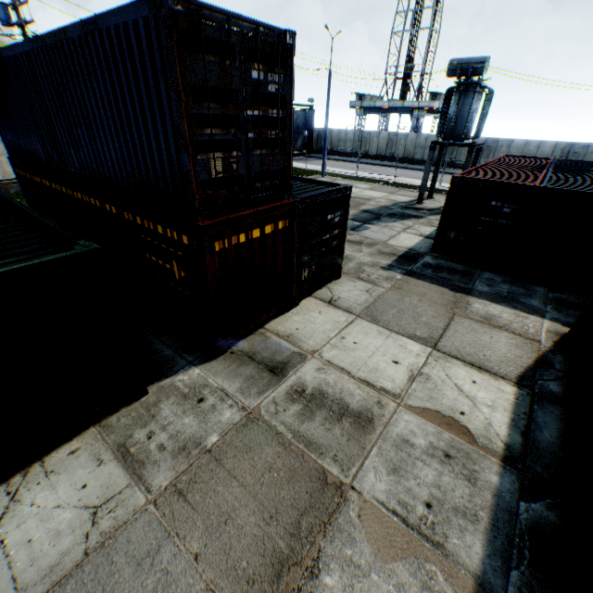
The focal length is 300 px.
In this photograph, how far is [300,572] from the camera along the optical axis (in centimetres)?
355

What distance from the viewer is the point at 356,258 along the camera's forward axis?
38.2 ft

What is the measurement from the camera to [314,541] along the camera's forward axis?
3.81 m

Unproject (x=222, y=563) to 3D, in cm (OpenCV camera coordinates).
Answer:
(-89, 324, 360)

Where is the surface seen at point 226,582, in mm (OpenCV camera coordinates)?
(-815, 3331, 3455)

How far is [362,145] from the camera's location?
40219 mm

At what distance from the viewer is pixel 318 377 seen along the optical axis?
6219 millimetres

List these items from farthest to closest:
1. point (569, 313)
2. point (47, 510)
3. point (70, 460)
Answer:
1. point (569, 313)
2. point (70, 460)
3. point (47, 510)

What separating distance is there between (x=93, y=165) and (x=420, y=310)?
939 centimetres

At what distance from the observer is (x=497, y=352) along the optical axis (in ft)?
23.2

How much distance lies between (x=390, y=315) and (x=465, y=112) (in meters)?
14.7

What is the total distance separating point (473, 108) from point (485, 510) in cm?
1941

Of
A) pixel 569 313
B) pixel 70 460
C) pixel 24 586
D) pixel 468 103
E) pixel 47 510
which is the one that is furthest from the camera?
pixel 468 103

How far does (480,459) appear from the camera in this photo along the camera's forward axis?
481 centimetres

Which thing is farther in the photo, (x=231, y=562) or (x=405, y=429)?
(x=405, y=429)

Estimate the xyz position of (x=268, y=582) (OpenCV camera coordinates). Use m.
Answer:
(-0.33, 3.34, 3.46)

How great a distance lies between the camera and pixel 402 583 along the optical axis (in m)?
3.49

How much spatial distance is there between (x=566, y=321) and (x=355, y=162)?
35.3 metres

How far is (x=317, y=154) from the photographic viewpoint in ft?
145

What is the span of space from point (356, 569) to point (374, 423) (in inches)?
83.3

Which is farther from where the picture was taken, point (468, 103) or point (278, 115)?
point (468, 103)

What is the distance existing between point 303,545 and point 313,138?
4759 centimetres

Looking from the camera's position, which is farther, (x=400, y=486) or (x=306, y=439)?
(x=306, y=439)
